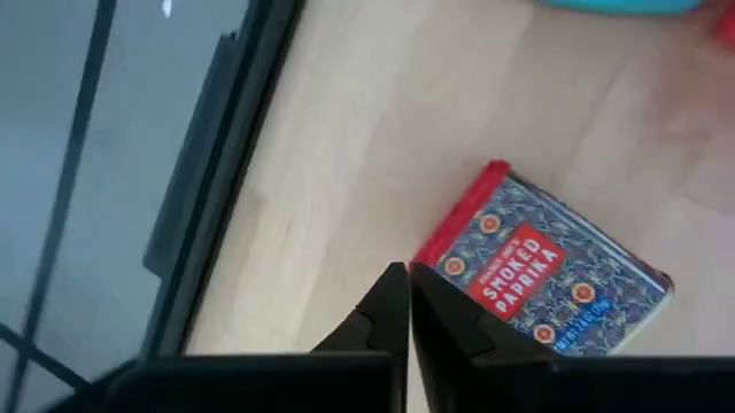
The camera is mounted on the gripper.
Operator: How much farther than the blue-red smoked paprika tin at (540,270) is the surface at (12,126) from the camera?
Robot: 90.8 centimetres
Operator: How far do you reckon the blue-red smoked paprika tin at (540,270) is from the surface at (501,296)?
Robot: 1.9 centimetres
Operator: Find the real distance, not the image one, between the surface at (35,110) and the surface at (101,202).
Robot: 34.9 centimetres
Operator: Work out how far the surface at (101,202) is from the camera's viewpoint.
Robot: 96.9 centimetres
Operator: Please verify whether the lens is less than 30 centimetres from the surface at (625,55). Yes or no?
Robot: Yes
